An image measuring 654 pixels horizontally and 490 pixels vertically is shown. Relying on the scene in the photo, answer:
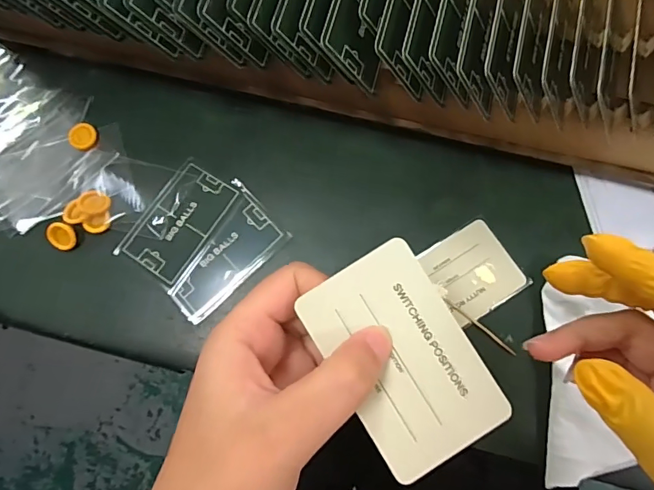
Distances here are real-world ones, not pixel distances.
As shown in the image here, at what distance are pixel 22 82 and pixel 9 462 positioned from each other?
41.68 inches

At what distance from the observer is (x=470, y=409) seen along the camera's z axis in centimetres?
18.0

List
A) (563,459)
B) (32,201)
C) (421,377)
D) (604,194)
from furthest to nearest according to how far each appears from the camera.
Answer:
(32,201) > (604,194) > (563,459) > (421,377)

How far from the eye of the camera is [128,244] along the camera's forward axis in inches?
12.69

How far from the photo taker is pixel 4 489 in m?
1.080

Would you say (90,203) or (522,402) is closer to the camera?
(522,402)

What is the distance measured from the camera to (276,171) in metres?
0.339

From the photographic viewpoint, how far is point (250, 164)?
0.342 m

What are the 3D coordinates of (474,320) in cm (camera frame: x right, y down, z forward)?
(9.8, 4.9, 29.1)

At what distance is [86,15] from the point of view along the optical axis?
0.265m

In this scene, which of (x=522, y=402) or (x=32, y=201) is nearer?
(x=522, y=402)

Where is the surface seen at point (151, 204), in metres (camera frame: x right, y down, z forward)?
(-0.128, -0.031, 0.326)

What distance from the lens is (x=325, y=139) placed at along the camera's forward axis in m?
0.341

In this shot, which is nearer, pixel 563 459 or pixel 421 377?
pixel 421 377

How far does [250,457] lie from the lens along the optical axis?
0.158 m

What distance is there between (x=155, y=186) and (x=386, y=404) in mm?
239

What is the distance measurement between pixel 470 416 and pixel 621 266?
0.084m

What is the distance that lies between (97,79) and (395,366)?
1.070 feet

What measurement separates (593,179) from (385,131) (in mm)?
153

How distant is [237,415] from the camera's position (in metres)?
0.166

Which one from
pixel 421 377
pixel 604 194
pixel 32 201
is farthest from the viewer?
pixel 32 201

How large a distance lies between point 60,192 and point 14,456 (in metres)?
1.039

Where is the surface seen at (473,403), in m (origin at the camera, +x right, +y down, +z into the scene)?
(0.059, 0.063, 0.180)
